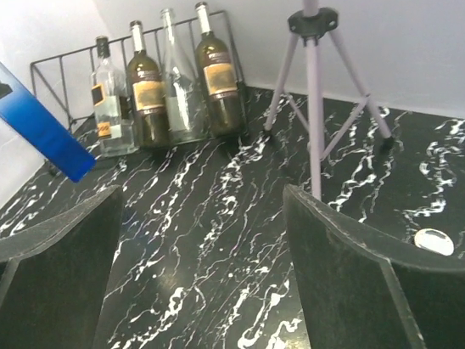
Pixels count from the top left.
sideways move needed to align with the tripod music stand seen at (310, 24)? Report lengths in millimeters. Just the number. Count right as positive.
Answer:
130
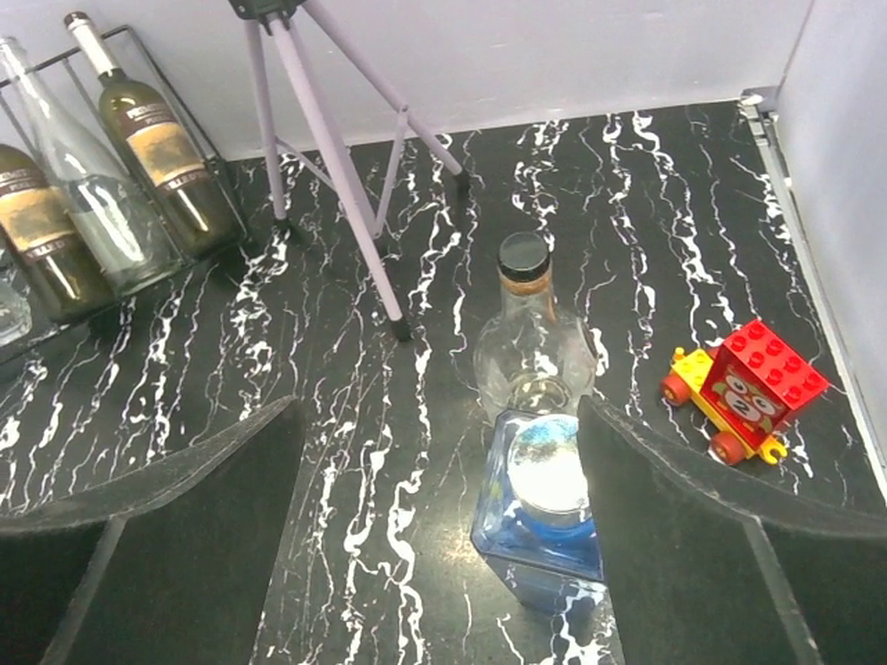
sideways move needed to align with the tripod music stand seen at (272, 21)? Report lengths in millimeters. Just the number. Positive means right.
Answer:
-124
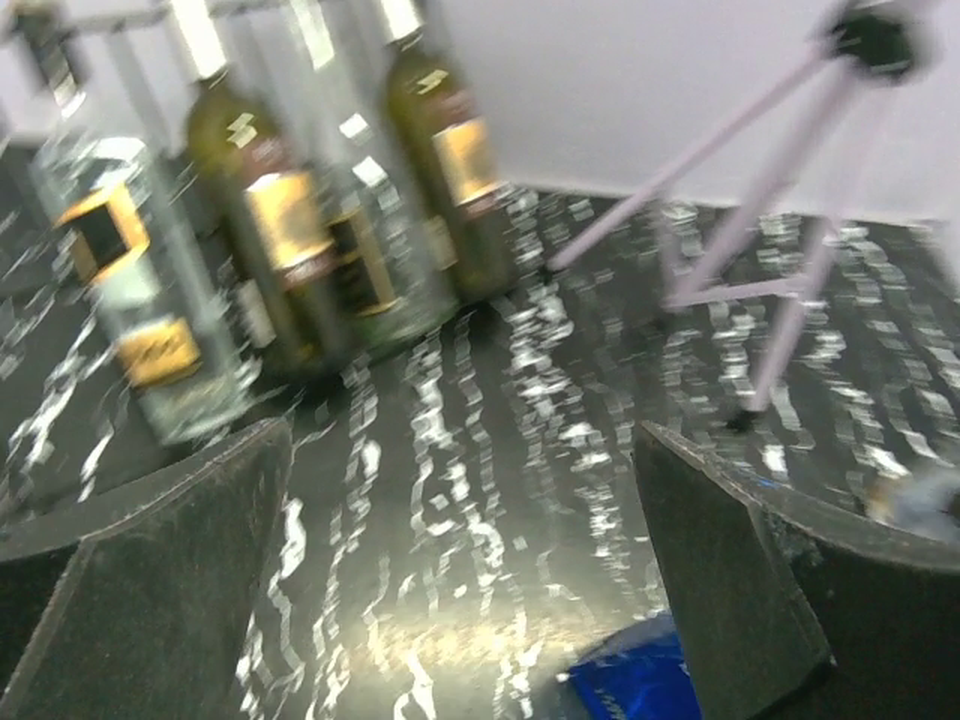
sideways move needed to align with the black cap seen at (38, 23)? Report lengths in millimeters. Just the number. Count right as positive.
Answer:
-255
